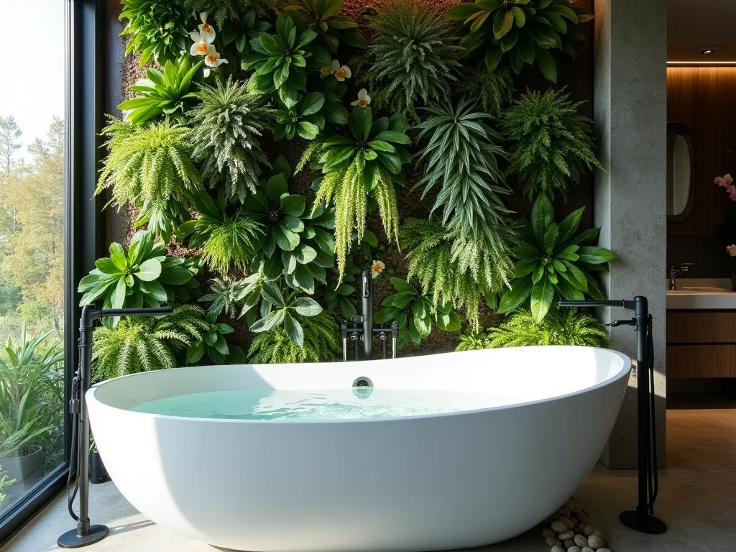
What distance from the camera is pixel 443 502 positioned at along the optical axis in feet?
5.80

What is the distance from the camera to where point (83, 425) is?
6.90 ft

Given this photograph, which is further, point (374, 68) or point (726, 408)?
point (726, 408)

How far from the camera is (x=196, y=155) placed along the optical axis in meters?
2.77

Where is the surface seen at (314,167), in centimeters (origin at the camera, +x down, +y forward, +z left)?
(-52, 290, 26)

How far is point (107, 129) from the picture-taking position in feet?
9.09

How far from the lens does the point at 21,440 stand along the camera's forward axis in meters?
2.25

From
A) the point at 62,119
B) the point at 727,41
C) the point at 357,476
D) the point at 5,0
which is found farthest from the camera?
the point at 727,41

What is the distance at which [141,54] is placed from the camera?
296 centimetres

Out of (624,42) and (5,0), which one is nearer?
(5,0)

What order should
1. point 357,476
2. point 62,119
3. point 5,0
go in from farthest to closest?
point 62,119, point 5,0, point 357,476

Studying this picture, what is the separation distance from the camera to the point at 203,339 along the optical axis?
2869 millimetres

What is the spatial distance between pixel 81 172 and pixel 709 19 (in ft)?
11.5

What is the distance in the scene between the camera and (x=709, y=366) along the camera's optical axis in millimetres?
3697

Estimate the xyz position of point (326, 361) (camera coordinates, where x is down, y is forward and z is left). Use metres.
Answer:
(0.42, 3.00, 0.21)

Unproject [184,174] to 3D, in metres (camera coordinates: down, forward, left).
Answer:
(-0.46, 2.71, 0.83)

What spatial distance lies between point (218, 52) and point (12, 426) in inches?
72.5

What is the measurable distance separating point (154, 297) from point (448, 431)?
1.58 metres

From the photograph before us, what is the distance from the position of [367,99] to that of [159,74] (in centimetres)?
98

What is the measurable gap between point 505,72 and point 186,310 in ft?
6.31

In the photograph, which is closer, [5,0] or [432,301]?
[5,0]

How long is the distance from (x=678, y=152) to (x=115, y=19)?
375 centimetres

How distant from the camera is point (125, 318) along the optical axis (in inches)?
107
